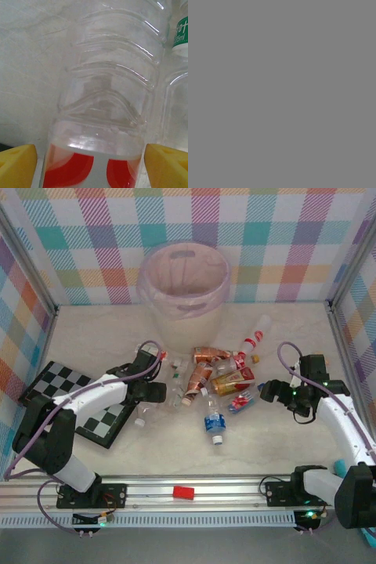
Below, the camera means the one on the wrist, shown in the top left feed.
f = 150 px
Q: Forward gap along the tool axis between gripper tips and the red-labelled bottle located at (107,90)? Tell me briefly.
A: Close to 0.057 m.
Q: I need to center on the red-labelled bottle located at (107,90). Shift left or right? Tell me briefly.
A: Right for the red-labelled bottle located at (107,90).
